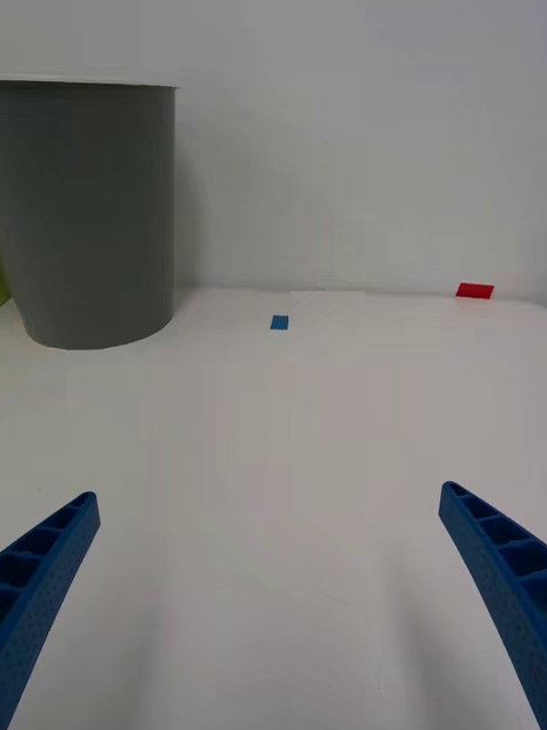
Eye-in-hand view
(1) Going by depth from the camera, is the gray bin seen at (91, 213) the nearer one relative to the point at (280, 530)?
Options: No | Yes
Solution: No
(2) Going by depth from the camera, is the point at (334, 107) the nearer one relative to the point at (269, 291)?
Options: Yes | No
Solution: Yes
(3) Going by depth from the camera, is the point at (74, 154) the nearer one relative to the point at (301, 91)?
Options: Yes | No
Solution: Yes
